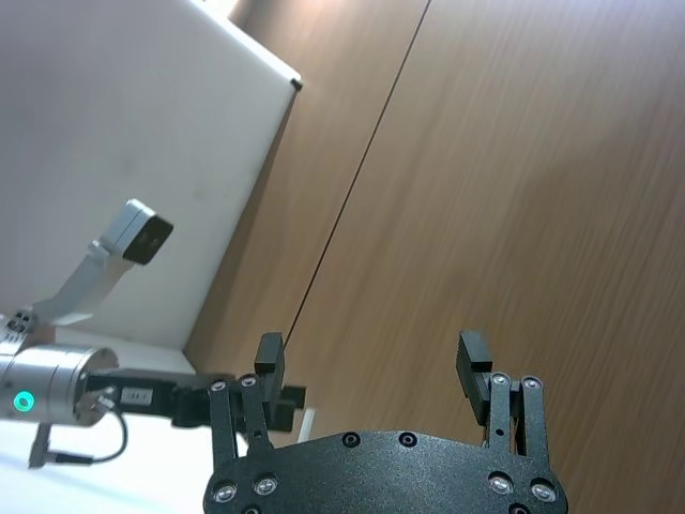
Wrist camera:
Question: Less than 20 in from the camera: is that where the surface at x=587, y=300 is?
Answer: Yes.

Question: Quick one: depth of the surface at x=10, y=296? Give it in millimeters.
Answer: Maybe 761 mm.

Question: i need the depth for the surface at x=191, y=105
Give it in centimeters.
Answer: Roughly 86 cm from the viewpoint.

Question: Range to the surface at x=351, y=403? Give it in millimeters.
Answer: It's roughly 518 mm from the lens.

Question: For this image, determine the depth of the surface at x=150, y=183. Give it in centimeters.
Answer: Close to 86 cm.

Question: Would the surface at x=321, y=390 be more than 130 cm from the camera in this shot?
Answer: No.

